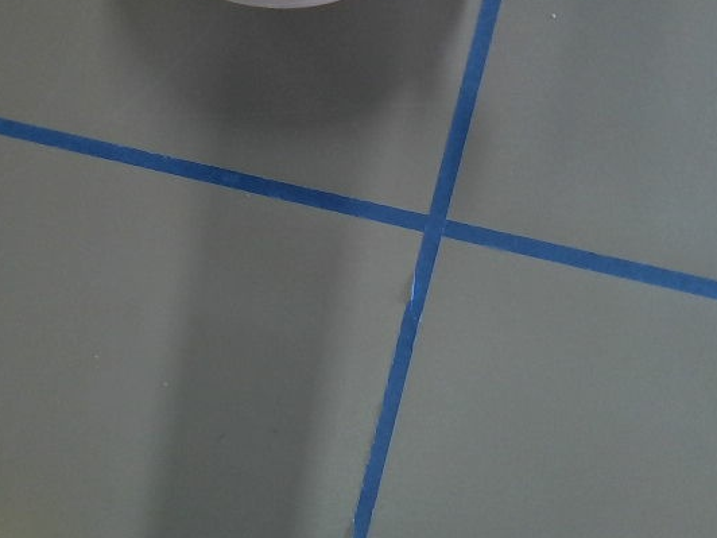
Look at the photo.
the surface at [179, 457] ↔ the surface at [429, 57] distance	277mm.
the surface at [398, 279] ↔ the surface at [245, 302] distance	90mm.
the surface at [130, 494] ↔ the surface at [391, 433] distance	165mm.
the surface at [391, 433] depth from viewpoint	367mm.
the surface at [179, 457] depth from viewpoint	378mm.
